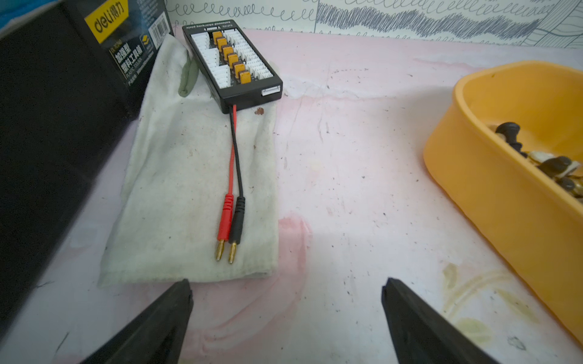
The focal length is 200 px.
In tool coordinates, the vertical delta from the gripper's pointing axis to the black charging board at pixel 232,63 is 9 centimeters up.
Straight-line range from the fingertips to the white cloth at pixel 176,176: 11 centimeters.
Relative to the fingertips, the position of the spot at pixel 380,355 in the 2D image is lower.
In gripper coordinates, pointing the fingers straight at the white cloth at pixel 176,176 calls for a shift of 8 centimeters left and 2 centimeters up.
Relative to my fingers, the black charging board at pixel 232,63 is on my left.
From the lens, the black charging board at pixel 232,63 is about 22 centimeters away.
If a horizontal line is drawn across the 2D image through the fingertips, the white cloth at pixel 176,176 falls above it.
